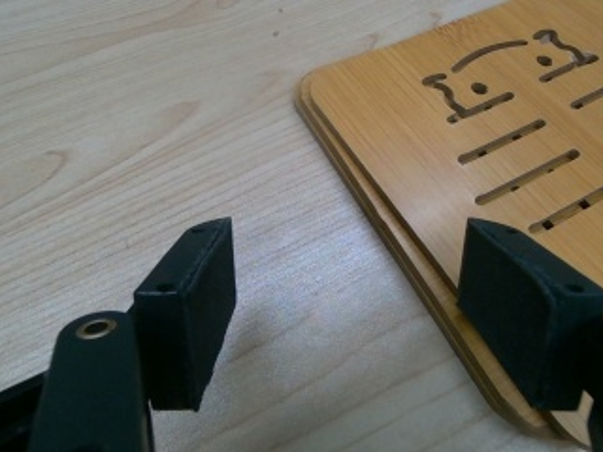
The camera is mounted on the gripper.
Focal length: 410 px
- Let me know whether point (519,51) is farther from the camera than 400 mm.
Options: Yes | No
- No
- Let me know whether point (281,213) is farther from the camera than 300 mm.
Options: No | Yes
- No
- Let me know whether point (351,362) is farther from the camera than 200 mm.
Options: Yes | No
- No
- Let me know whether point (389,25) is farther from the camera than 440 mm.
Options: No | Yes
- No
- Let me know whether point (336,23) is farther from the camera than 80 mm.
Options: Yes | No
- Yes
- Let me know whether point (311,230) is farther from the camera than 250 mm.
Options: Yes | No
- No
